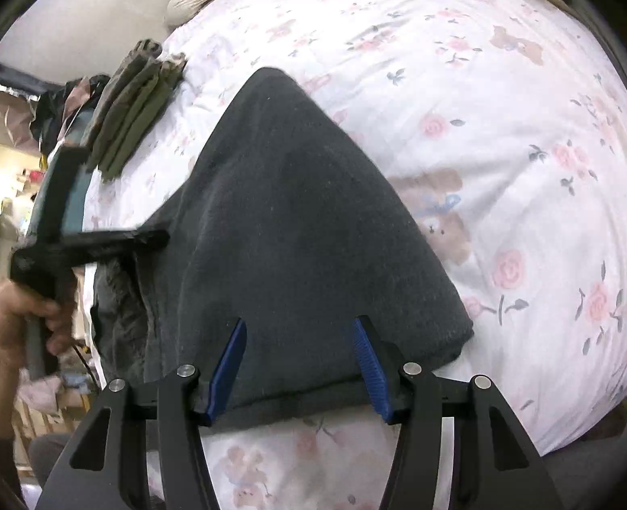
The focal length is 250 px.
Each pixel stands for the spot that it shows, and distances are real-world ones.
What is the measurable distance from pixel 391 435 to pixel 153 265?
274mm

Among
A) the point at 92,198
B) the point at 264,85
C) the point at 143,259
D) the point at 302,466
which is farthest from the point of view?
the point at 92,198

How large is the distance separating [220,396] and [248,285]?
105mm

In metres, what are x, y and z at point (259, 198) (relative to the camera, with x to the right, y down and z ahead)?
(-0.039, -0.041, 0.174)

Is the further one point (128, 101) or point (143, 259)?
point (128, 101)

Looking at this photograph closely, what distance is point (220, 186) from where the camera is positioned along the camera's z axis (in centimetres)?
19.4

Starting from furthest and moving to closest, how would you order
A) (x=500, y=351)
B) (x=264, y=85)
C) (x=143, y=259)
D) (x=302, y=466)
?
(x=143, y=259) > (x=264, y=85) > (x=302, y=466) > (x=500, y=351)

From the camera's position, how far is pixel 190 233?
8.47 inches

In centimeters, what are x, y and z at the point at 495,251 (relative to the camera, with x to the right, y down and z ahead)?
(11.2, -0.3, 12.4)

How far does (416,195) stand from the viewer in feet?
0.504

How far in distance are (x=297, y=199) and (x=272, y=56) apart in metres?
0.266

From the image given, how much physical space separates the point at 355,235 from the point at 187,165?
285 mm

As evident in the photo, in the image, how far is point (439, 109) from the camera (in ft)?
0.495

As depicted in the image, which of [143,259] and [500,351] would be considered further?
[143,259]

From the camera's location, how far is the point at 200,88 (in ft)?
1.113

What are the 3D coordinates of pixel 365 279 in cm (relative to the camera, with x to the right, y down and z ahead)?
(2.9, 1.3, 13.6)

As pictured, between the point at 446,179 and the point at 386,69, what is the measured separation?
0.129 m

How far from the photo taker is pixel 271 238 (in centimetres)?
16.7

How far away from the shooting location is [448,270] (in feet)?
0.450

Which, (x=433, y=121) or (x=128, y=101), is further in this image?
(x=128, y=101)

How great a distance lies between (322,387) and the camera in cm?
13.9

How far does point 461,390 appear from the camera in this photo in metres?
0.067

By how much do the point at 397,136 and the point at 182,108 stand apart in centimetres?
40.8
